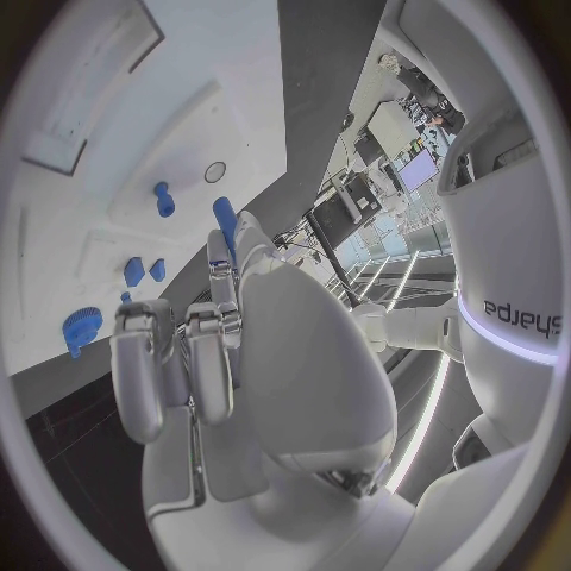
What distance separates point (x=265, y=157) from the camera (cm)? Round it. about 17 centimetres
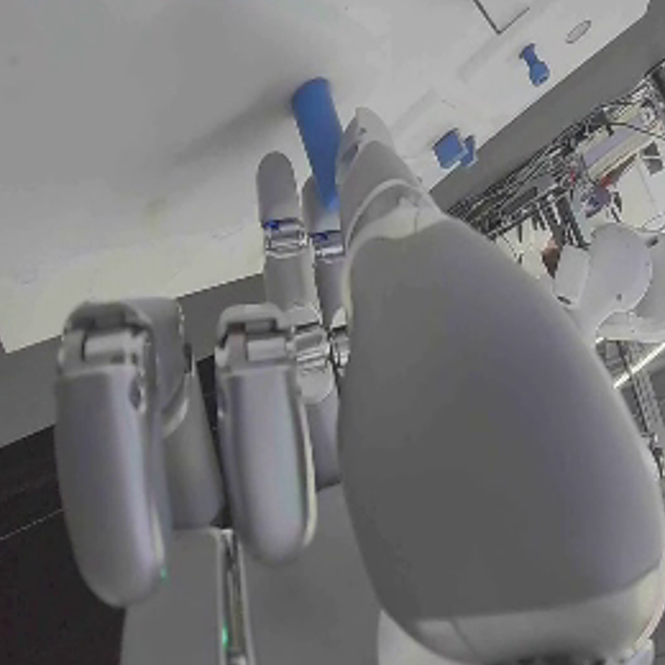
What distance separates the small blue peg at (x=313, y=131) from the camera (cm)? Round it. about 12 centimetres
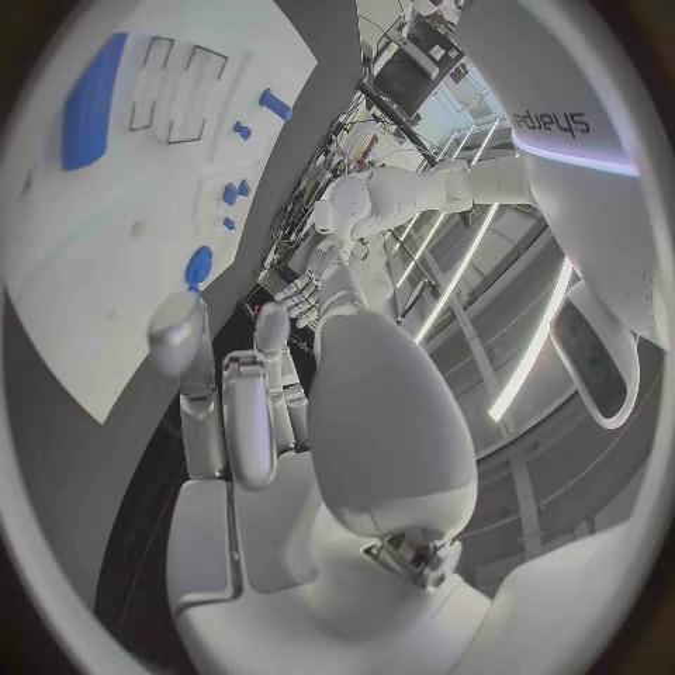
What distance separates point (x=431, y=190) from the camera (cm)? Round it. about 37 centimetres
